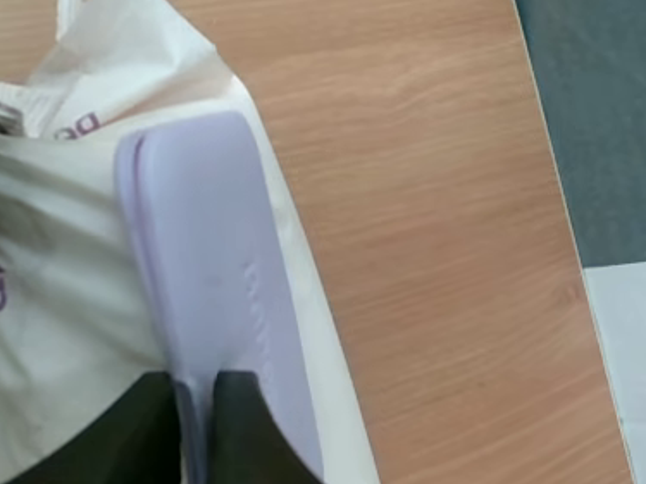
Input: What depth does the camera see pixel <567, 372> at? Answer in cm. Digits only.
Output: 33.8
Input: Depth reading at pixel <459, 405>? Answer in cm. Digits only.
Output: 31.2
Input: Distance of pixel <567, 372> relative to pixel <459, 405>? Answer in cm. Digits only.
Output: 6.5
Input: How far into the scene is pixel <552, 198>, counting from the camera? Answer in cm. Digits only.
Output: 34.2
Input: So how far away from us is pixel <600, 479> in this picture? Answer in cm. Digits only.
Output: 34.5
